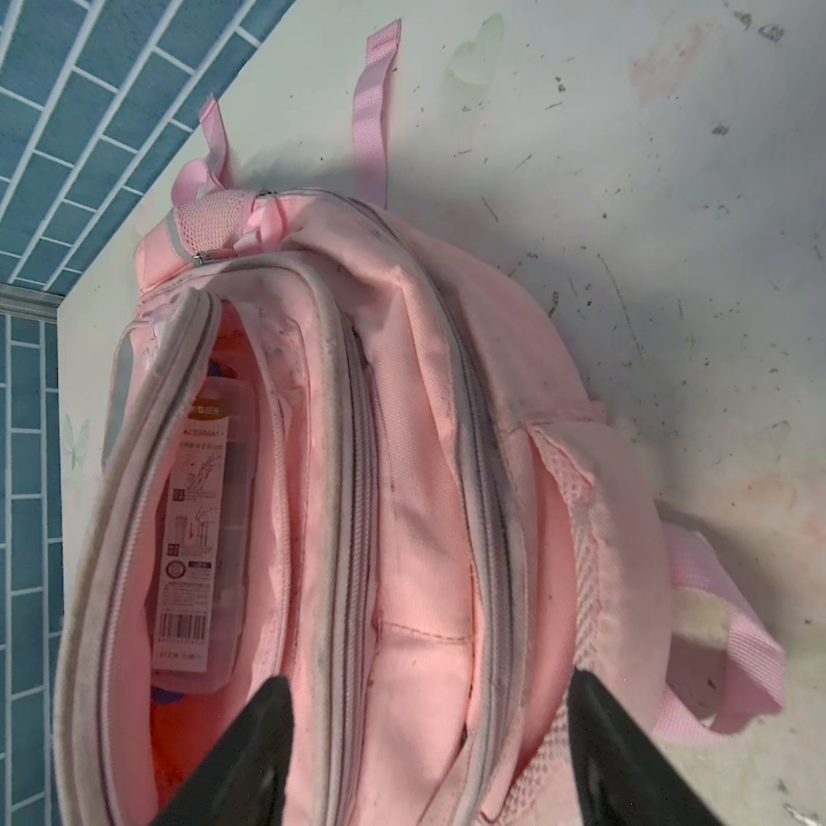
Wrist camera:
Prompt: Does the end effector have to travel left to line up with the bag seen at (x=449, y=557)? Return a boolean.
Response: False

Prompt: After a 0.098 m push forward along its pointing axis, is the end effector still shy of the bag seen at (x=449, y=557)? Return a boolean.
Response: False

